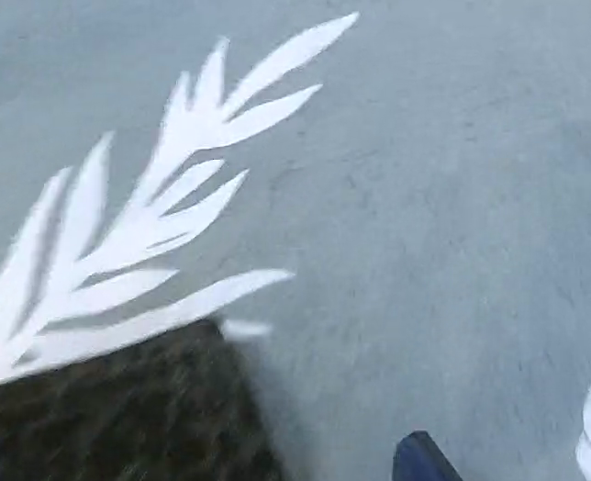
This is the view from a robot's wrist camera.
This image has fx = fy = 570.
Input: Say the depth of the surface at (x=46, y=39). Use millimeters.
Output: 225 mm or so.
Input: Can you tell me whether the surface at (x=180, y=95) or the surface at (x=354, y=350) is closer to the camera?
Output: The surface at (x=354, y=350) is the nearer one.
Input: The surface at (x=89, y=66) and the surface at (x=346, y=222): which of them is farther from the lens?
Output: Looks like the surface at (x=89, y=66).
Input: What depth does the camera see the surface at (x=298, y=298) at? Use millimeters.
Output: About 159 mm.
